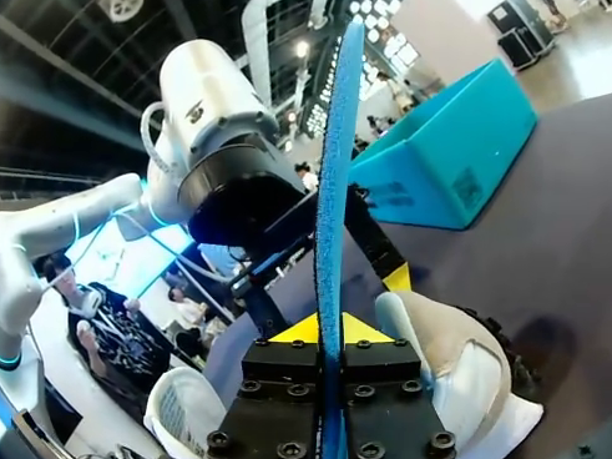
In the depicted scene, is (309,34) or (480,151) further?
(309,34)

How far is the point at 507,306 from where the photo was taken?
0.165 metres

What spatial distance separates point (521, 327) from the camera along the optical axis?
5.47 inches

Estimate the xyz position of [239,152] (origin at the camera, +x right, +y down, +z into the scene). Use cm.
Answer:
(-4.0, -4.5, 14.9)

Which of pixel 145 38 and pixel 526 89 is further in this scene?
pixel 145 38

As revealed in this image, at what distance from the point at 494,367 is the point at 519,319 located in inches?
4.60

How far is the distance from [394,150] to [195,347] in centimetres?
378.5

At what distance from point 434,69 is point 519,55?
2240 mm

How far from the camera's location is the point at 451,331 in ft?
0.285

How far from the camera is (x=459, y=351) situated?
0.262 feet

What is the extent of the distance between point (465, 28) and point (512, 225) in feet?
18.913

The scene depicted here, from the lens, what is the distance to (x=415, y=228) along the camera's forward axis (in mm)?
420

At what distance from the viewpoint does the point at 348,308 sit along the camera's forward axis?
384 mm

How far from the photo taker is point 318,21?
563.0 centimetres

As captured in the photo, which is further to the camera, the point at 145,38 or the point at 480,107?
the point at 145,38

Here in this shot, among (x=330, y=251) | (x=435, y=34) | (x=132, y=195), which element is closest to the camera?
(x=330, y=251)

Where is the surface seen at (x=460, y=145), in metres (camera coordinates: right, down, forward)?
(0.198, -0.109, 0.285)

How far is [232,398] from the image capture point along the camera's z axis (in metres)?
0.399

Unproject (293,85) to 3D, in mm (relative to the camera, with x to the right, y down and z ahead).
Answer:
(-477, -4452, 7295)

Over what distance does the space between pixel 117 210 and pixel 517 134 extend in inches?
32.60

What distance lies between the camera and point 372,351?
81 mm

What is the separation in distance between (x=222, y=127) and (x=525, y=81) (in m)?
4.878

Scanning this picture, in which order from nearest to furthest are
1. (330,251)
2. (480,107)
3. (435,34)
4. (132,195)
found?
(330,251), (480,107), (132,195), (435,34)
